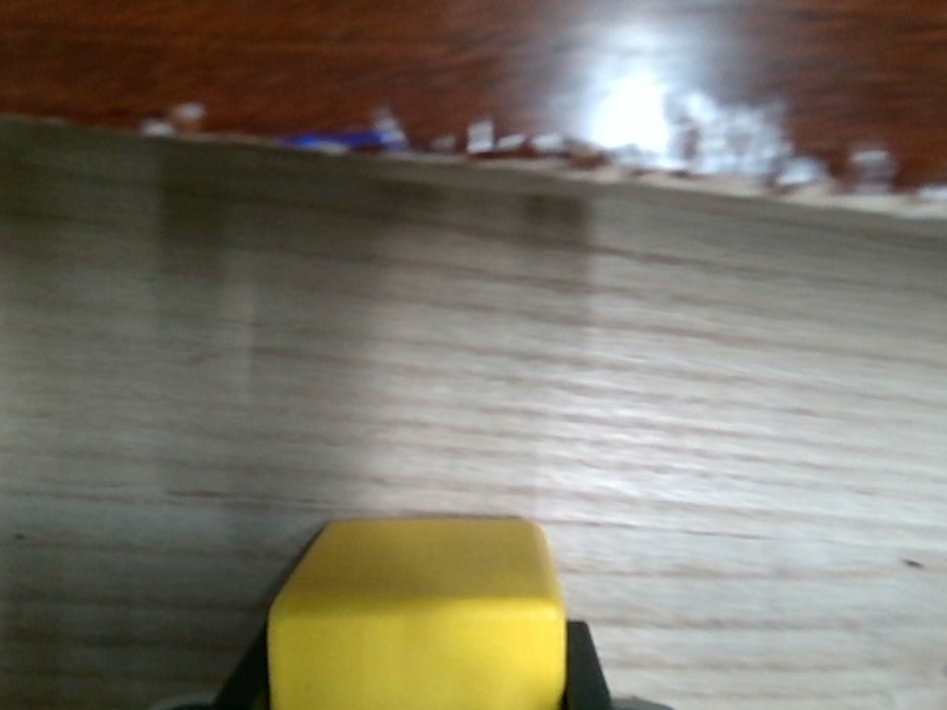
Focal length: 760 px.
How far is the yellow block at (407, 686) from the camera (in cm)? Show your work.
True span ≈ 4.8 cm
Edges: (270, 686), (562, 686)
Span in pixels = 562 - 270 = 292 px
Distance from the camera = focal length × true span / span in pixels = 760 × 4.8 / 292 = 12.5 cm
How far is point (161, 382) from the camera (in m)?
0.17
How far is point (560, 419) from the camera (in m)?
0.18
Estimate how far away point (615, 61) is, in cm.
8.4
